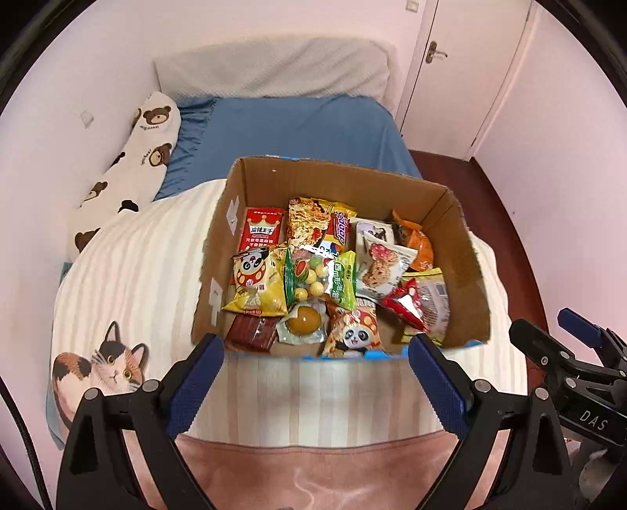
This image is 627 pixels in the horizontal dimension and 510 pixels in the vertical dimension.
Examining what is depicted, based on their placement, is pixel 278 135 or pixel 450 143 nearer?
pixel 278 135

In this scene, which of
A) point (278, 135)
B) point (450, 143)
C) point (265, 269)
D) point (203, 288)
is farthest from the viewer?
point (450, 143)

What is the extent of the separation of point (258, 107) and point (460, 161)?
1748mm

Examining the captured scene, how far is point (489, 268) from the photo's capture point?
0.382 m

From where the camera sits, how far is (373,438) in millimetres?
248

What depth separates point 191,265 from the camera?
0.306 metres

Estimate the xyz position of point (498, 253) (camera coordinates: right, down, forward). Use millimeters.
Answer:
(1289, -87, 1318)

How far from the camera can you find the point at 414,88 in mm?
1185

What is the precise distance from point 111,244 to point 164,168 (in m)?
0.722

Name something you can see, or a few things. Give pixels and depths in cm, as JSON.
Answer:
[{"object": "striped cream blanket", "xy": [129, 275], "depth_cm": 28.4}, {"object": "green candy bag", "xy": [319, 279], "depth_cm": 26.9}, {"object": "red crown packet", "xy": [261, 234], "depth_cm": 32.8}, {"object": "yellow panda bag", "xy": [259, 283], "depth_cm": 25.8}, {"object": "bear-print pillow", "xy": [133, 157], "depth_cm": 77.5}, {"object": "open cardboard box", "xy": [463, 251], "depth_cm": 28.5}]

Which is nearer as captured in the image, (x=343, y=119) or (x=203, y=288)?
(x=203, y=288)

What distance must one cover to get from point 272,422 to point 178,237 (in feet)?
0.955

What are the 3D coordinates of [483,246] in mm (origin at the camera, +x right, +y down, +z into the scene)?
(370, -41, 429)

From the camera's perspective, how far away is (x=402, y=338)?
28.9cm

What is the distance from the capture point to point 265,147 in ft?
3.082

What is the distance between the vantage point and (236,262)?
0.956 feet

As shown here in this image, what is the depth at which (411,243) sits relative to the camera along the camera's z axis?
31.9 centimetres

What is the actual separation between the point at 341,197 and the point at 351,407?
28.7 cm
